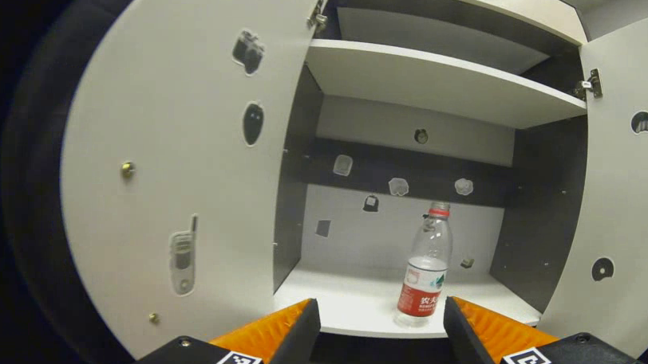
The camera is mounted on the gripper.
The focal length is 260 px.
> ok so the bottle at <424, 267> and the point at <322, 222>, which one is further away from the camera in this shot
point at <322, 222>
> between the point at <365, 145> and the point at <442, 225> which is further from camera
point at <365, 145>
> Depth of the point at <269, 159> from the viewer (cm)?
27.9
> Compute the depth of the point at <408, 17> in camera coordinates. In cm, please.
37.3
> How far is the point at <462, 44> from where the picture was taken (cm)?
41.6
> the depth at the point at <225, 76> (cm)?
16.4
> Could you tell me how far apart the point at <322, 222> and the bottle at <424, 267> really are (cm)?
30.0
